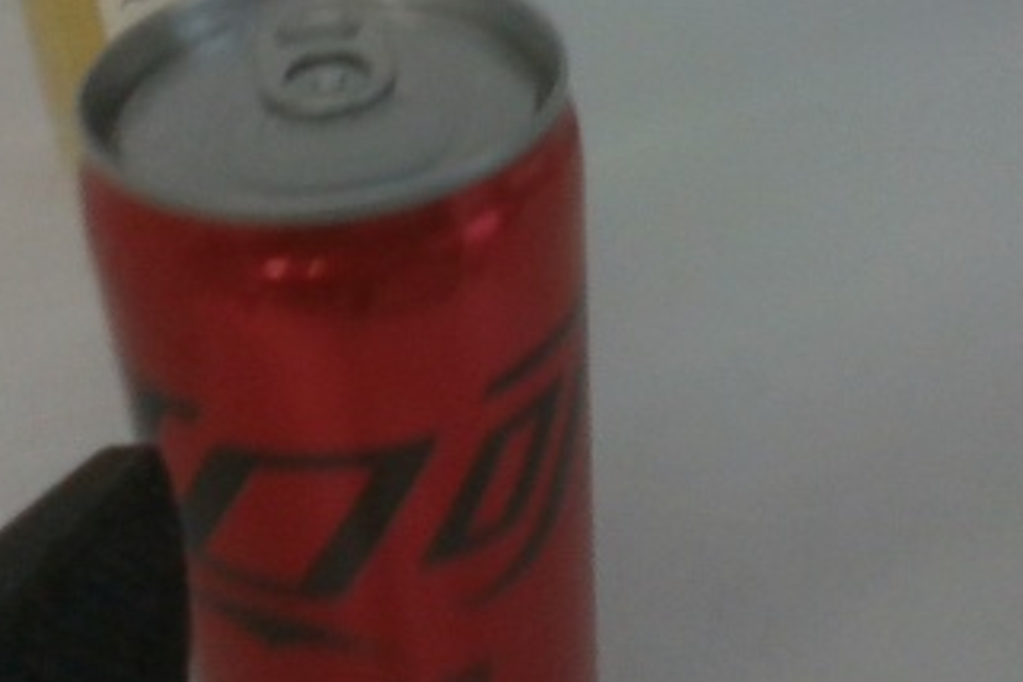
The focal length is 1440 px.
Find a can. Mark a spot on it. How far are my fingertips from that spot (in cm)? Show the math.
Where the fingertips would meet: at (644, 518), depth: about 11.9 cm
Can: at (361, 387), depth: about 15.3 cm
Forward = object depth - fingertip depth = 15.3 - 11.9 = 3.4 cm
Right of the fingertips: about -2.9 cm
Down from the fingertips: about -0.6 cm
Distance = sqrt(forward^2 + right^2 + down^2) = sqrt(3.4^2 + (-2.9)^2 + (-0.6)^2) = 4.5 cm
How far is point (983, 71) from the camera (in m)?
0.461
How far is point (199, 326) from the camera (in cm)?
14.9
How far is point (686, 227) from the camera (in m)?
0.390
